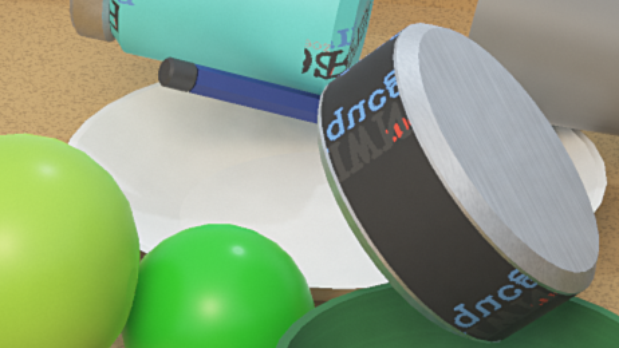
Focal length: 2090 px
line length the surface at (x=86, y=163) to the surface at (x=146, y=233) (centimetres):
12
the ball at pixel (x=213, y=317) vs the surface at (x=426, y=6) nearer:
ball at pixel (x=213, y=317)
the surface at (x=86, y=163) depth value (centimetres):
57
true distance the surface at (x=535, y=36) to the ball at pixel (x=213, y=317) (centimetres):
19
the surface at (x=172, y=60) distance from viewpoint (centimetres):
72
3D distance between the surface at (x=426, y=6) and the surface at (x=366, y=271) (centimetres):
26
